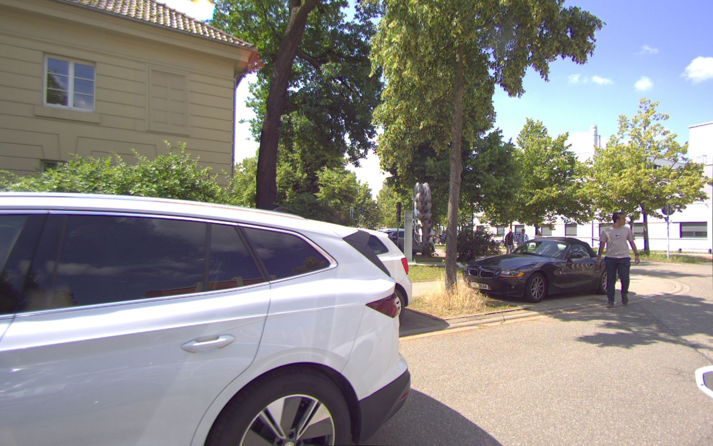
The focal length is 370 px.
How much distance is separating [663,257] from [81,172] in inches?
970

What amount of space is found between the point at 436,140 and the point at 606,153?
18.8 metres

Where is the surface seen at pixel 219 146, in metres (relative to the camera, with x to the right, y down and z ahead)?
(-5.14, -2.79, 13.47)

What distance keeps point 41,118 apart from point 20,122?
51cm

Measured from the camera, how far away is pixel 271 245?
2046mm

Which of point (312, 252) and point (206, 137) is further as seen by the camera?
point (206, 137)

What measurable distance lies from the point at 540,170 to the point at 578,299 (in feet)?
65.3

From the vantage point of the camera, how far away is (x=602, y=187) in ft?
78.5

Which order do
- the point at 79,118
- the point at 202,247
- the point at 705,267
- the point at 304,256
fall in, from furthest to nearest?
the point at 705,267 → the point at 79,118 → the point at 304,256 → the point at 202,247

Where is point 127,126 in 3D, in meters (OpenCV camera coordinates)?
(-7.66, -3.13, 12.09)

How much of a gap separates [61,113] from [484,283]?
1308cm

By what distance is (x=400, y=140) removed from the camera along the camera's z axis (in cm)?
750

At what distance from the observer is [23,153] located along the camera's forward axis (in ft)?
35.4

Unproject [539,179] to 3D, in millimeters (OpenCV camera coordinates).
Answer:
(14016, -3443, 28402)

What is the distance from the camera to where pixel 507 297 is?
759 cm

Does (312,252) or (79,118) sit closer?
(312,252)

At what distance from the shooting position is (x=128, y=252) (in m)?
1.71

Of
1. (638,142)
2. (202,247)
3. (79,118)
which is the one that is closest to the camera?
(202,247)

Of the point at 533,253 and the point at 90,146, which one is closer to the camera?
the point at 533,253

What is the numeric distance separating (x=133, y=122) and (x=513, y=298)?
1253 cm

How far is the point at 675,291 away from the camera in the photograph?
8.51 metres

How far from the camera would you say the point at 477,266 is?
793 cm

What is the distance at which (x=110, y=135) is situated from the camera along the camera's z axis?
467 inches
